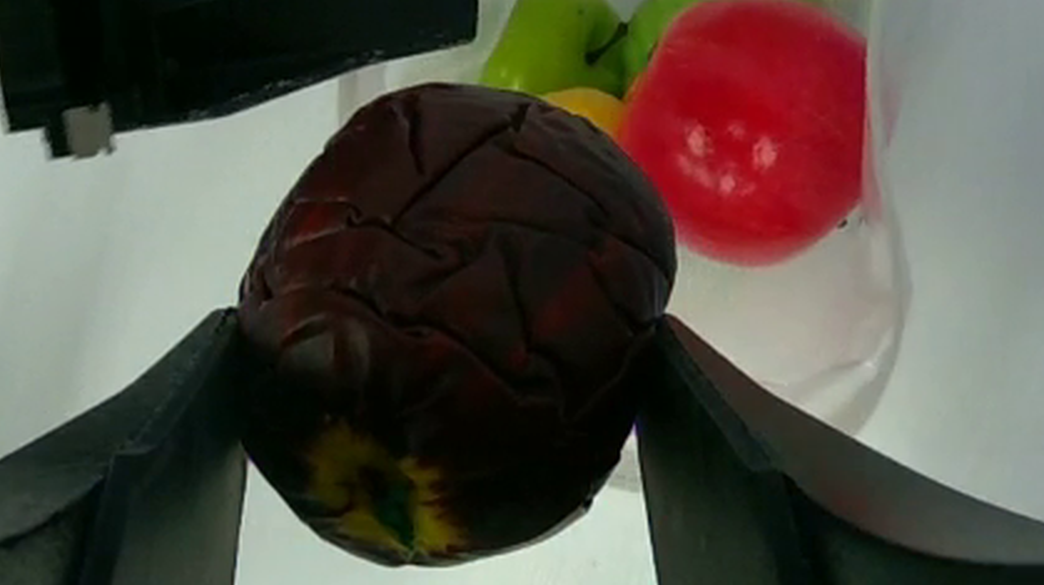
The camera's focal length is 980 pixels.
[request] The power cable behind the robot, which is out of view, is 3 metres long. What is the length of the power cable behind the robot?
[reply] 3 metres
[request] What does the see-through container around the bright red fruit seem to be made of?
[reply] Clear plastic
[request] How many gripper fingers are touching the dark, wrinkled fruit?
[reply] Two fingers
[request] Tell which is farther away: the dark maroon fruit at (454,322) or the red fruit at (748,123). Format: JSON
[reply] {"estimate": "red fruit"}
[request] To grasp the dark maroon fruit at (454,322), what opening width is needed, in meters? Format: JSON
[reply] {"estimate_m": 0.054}
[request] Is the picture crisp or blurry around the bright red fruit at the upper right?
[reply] Blurry
